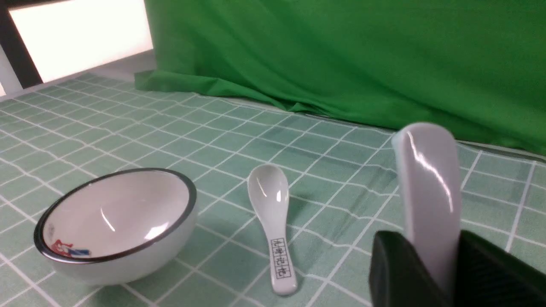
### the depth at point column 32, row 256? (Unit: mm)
~329 millimetres

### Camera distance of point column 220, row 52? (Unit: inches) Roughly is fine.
~24 inches

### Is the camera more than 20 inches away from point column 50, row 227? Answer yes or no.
no

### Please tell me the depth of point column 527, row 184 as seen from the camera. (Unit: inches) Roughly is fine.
~14 inches

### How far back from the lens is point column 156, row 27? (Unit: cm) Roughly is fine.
~67 centimetres

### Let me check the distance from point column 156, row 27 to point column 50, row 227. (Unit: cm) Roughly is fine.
~48 centimetres

